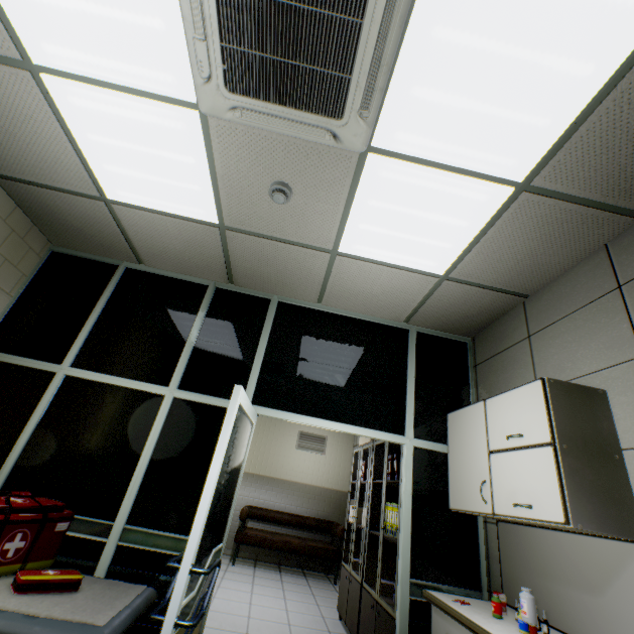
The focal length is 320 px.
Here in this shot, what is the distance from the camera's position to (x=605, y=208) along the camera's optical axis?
6.73 feet

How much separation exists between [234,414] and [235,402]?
77mm

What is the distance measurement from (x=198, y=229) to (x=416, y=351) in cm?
257

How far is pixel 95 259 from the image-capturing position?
3.52 metres

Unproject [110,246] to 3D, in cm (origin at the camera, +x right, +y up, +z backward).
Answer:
(-216, 73, -335)

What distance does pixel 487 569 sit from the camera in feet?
8.87

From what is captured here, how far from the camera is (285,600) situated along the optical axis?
4.75m

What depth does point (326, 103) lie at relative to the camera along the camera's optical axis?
1702 mm

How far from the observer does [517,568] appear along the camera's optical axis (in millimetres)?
2398

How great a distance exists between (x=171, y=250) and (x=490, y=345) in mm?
3388

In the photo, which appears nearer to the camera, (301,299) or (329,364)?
(329,364)

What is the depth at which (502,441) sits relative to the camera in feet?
7.36

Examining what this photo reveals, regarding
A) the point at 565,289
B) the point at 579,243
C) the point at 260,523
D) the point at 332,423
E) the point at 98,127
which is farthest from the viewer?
the point at 260,523

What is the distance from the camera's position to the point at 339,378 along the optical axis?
3.32 meters

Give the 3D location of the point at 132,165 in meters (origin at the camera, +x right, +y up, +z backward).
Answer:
(-1.36, 1.12, -2.37)

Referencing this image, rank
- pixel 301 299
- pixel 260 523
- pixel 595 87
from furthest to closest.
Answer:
pixel 260 523 > pixel 301 299 > pixel 595 87

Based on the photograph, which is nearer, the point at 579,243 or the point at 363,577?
the point at 579,243

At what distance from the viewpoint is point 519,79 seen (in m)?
1.53

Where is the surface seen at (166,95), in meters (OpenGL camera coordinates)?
(-0.88, 1.29, -1.88)

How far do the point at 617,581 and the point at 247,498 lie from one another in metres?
6.96

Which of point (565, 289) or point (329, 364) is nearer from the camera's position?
point (565, 289)

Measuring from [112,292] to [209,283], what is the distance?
99 cm

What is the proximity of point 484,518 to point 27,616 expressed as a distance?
3.17 meters
